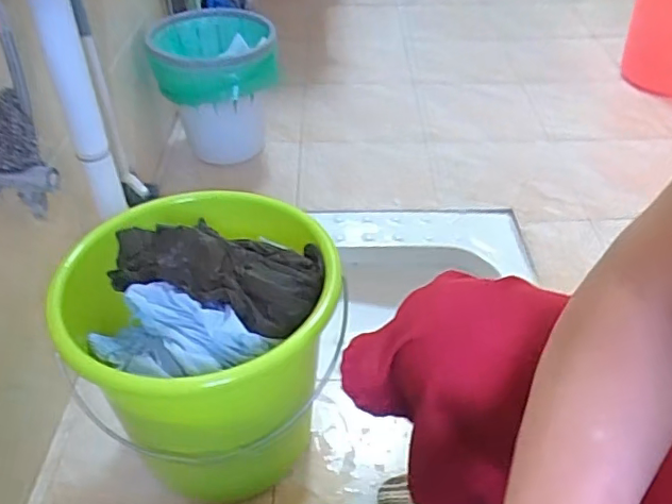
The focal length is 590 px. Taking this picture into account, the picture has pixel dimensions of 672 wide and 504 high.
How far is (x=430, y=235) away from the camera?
1.181m

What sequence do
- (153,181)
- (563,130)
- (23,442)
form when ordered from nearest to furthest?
1. (23,442)
2. (153,181)
3. (563,130)

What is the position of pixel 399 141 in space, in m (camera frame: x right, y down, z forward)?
(0.151, -0.262, 1.412)

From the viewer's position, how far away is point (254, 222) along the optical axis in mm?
767

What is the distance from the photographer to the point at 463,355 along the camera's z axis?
0.391 meters

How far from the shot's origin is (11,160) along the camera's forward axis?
2.175ft

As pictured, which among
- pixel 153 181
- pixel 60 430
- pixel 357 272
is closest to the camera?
pixel 60 430

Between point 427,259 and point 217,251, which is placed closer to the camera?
point 217,251

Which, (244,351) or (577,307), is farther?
(244,351)

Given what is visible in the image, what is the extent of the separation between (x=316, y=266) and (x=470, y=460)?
304mm

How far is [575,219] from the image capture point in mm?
1219

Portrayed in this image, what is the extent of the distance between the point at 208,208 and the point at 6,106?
10.00 inches

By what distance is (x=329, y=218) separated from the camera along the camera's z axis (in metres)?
1.215

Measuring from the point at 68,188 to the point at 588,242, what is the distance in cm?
94.2

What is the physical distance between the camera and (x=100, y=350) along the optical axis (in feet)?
2.203

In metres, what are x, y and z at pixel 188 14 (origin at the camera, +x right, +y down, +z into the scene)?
(-0.307, -0.496, 1.239)

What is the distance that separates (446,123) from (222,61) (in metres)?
0.600

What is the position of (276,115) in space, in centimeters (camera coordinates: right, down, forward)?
(-13.0, -30.2, 131.2)

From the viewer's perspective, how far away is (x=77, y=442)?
31.99 inches

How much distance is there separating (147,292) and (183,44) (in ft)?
2.562

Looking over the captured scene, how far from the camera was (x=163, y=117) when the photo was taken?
1.271 metres

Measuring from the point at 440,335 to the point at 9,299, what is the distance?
1.852 feet
